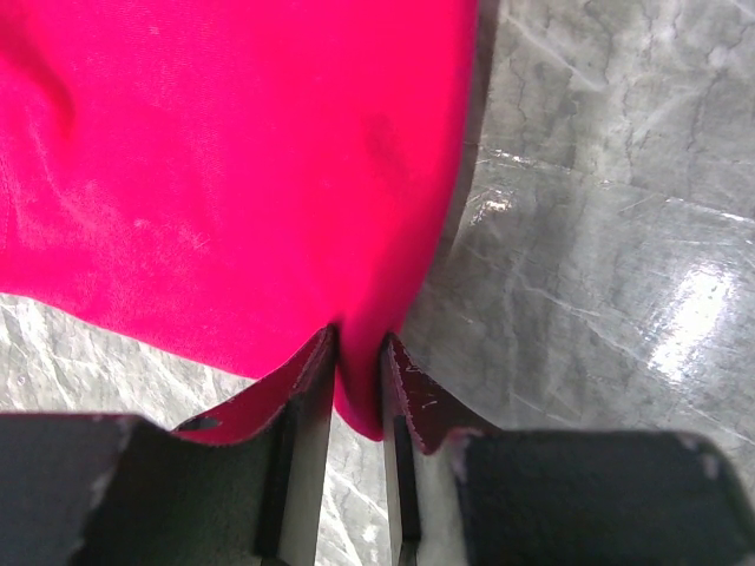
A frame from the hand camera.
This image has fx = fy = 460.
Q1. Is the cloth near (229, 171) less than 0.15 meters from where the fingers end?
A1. Yes

